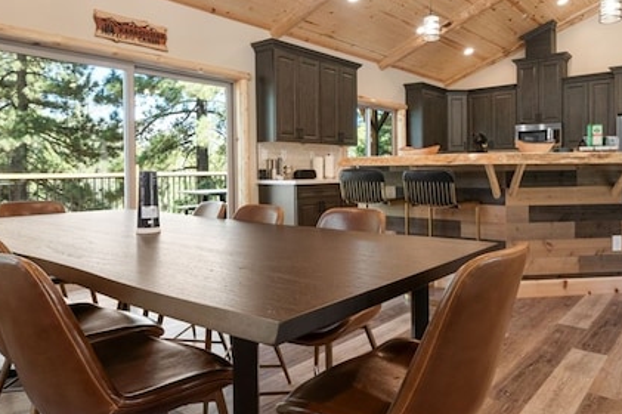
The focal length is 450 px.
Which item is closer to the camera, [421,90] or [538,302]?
[538,302]

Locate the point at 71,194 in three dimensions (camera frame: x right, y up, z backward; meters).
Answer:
(-2.05, 0.13, -4.15)

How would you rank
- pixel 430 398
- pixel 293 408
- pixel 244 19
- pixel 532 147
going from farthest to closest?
pixel 244 19
pixel 532 147
pixel 293 408
pixel 430 398

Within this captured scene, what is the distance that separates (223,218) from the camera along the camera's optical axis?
2.76 meters

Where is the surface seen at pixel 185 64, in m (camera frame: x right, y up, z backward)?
(-1.22, 1.42, -4.52)

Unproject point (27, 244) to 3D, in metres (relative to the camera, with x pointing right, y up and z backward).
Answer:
(-1.00, -0.13, -1.75)

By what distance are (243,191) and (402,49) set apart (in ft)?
10.6

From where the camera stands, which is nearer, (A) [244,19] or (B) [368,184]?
(B) [368,184]

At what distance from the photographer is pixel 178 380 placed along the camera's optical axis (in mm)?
1240

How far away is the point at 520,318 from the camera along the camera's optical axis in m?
3.03

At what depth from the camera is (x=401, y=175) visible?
4.08 m

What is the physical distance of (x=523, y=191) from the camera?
3.43m

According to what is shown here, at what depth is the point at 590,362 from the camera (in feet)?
7.65

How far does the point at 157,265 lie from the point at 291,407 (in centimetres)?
53

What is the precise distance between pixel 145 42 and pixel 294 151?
2179mm

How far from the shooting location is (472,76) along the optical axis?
783cm

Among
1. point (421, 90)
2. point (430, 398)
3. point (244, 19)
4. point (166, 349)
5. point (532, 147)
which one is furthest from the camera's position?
point (421, 90)

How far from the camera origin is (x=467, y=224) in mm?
3653

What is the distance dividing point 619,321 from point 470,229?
120 centimetres

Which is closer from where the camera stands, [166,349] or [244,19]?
[166,349]

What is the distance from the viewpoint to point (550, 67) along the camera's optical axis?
6.63 metres

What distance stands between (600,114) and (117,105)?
634cm

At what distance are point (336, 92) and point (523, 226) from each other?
3.08 metres
